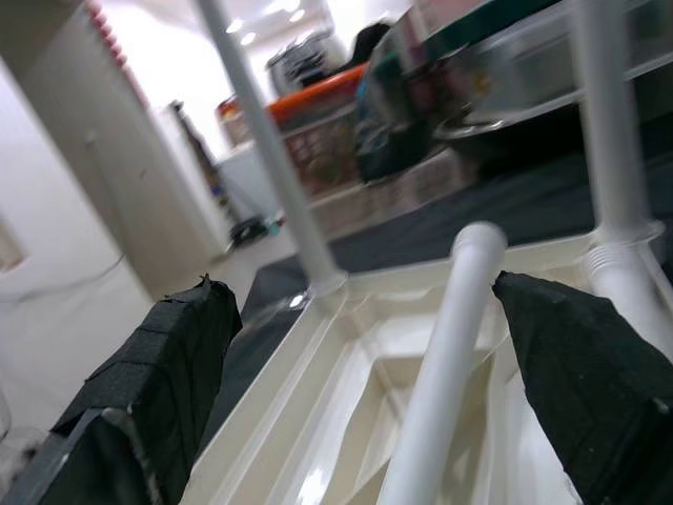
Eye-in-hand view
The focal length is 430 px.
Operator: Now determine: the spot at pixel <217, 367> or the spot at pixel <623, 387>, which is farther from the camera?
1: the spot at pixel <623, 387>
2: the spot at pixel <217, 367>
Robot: 2
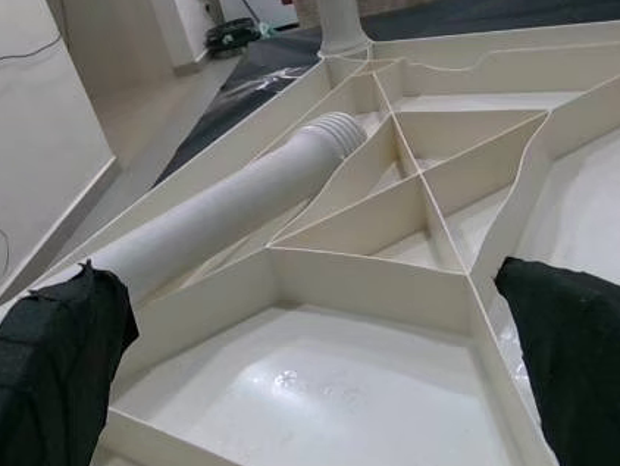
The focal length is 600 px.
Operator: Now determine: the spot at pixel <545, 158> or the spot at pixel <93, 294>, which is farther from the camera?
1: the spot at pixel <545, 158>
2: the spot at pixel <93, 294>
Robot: 1
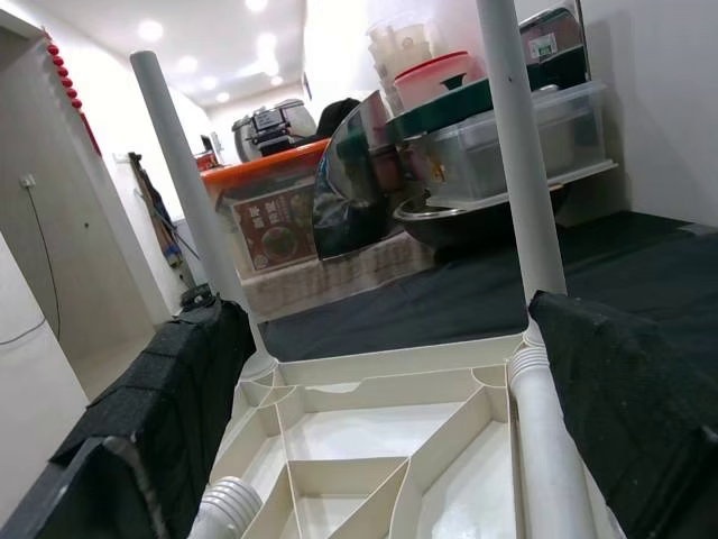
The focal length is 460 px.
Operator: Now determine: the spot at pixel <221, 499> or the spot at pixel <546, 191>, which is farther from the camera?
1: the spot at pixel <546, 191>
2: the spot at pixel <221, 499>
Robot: 1
